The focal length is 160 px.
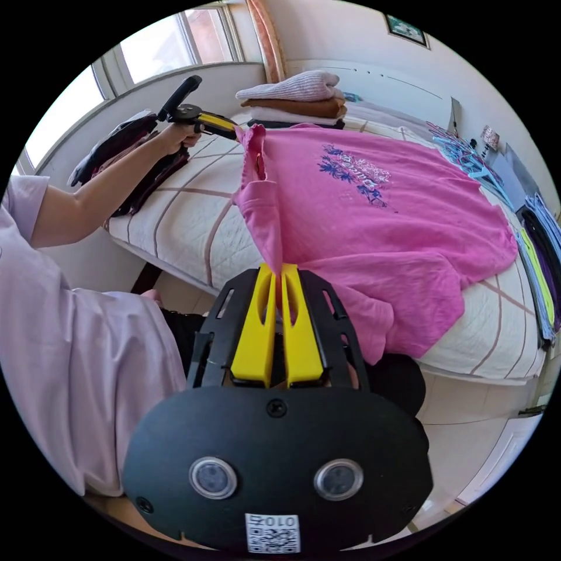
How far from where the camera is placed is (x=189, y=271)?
11.64 inches

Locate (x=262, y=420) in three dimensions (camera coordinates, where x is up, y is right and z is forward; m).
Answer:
(-0.042, -0.005, 0.042)

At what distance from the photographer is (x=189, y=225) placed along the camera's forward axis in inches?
10.52

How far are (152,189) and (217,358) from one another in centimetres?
55.6

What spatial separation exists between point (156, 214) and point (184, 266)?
169 mm

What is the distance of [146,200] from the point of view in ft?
1.138

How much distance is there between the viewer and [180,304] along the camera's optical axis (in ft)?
2.861

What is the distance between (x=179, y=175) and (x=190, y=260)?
0.313 m

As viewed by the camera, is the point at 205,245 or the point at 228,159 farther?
the point at 228,159

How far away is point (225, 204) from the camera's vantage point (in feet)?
0.847

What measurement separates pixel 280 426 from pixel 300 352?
0.033 meters

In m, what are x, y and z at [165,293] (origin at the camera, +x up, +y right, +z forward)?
(-0.037, -0.736, 0.923)

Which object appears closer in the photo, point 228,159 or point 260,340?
point 260,340

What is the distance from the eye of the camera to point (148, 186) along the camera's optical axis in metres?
0.332

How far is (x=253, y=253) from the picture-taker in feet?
0.738

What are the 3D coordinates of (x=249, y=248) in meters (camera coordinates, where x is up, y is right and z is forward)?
(0.056, -0.041, 0.227)

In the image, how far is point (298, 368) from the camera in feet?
0.205

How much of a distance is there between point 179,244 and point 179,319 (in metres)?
0.143

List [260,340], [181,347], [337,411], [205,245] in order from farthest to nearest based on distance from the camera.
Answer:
[205,245], [181,347], [260,340], [337,411]

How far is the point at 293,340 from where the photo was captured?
73 mm

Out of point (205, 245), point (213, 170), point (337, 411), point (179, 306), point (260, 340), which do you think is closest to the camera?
point (337, 411)

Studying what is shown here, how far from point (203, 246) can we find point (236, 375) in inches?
9.67

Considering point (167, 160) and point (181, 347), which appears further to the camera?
point (167, 160)
